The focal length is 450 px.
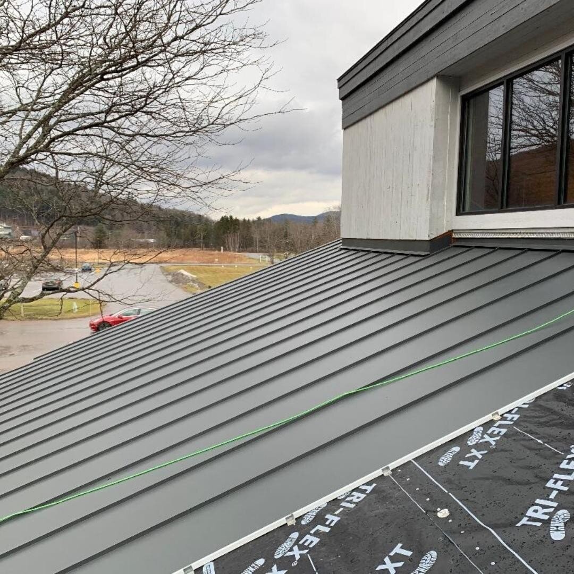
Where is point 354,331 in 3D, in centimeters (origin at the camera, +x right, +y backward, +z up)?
(56, -369, -37)

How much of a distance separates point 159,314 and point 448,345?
5875 millimetres

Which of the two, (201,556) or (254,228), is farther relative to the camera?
(254,228)

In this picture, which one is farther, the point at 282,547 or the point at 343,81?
the point at 343,81

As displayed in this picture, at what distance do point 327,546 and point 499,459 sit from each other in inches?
28.3

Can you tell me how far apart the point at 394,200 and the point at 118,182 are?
227 inches

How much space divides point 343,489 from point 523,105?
4238mm

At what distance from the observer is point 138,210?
9.59m

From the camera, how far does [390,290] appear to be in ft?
14.9

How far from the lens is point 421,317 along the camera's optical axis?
349 centimetres

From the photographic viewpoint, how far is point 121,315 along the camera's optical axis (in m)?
22.5

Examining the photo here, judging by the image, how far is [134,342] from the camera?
614cm

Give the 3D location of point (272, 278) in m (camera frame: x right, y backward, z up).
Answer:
(-0.24, -7.48, 0.15)

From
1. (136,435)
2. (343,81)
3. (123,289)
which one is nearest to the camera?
(136,435)

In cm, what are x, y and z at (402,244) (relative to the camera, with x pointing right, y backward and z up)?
(155, -600, 57)

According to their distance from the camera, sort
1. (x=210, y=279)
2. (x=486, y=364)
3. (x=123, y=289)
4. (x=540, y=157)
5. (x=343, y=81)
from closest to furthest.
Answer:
(x=486, y=364) < (x=540, y=157) < (x=343, y=81) < (x=123, y=289) < (x=210, y=279)

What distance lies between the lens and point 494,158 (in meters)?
4.83

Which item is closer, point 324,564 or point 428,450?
point 324,564

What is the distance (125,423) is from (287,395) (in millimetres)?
1378

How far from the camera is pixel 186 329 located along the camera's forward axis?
5793mm

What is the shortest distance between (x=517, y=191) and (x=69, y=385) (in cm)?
538

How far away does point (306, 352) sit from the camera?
3564mm

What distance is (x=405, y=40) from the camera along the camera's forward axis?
18.6ft
